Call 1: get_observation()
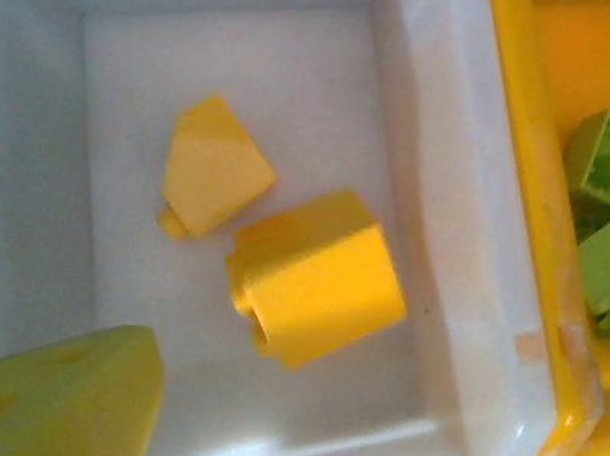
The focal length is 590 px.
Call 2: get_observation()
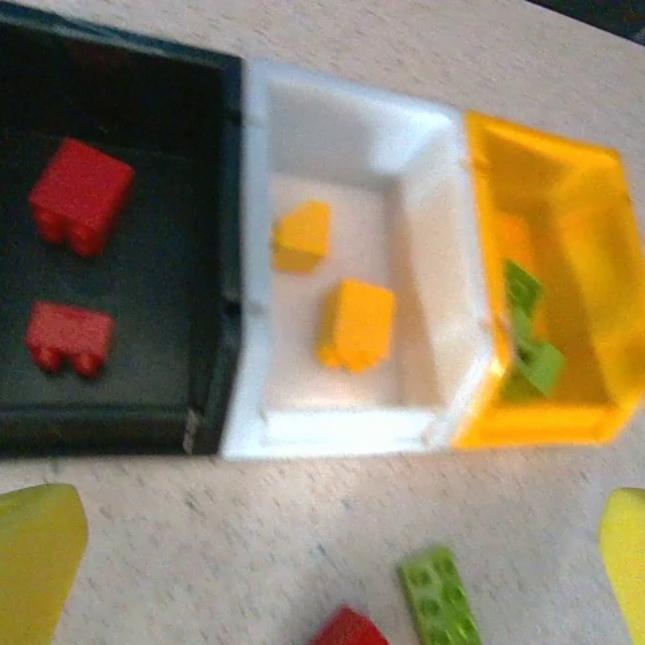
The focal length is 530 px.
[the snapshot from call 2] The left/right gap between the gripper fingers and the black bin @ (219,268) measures 5.0 centimetres to the left.
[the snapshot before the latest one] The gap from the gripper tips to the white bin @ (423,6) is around 10.2 centimetres.
